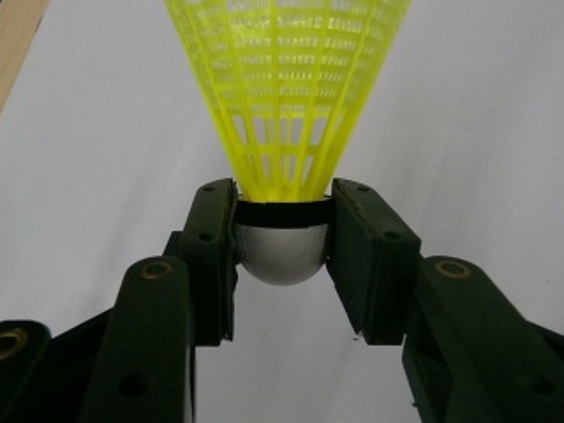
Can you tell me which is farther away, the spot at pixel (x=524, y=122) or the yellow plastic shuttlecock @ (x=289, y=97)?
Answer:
Probably the spot at pixel (x=524, y=122).
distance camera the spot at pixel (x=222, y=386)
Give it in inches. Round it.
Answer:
Close to 7 in.
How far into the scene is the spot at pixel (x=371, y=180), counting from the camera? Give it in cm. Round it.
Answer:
18 cm, roughly.
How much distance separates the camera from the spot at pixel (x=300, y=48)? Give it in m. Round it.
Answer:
The camera is 0.07 m from the spot at pixel (x=300, y=48).
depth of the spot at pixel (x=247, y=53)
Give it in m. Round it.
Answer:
Roughly 0.07 m from the viewpoint.
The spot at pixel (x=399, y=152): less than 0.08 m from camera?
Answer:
No
